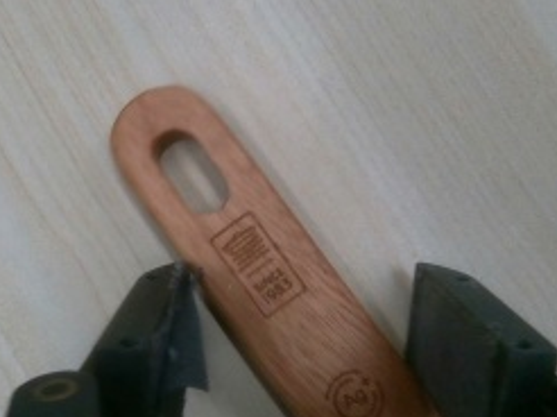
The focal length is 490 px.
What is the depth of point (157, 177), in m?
0.11
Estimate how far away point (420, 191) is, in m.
0.12
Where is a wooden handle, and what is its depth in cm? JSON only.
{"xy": [327, 363], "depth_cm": 10.3}
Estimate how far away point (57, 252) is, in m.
0.11
